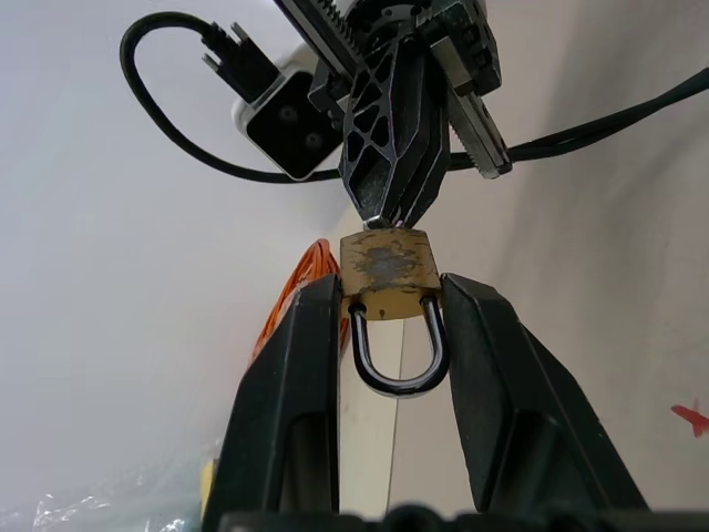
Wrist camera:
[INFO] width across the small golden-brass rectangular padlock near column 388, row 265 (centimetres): 2.4
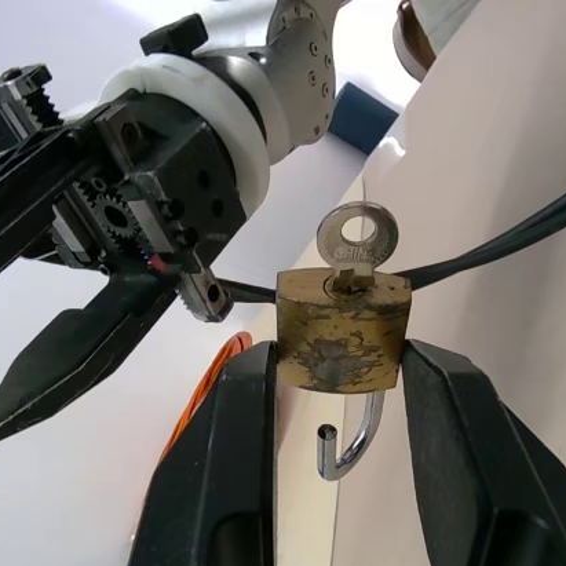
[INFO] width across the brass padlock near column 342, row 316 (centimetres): 2.5
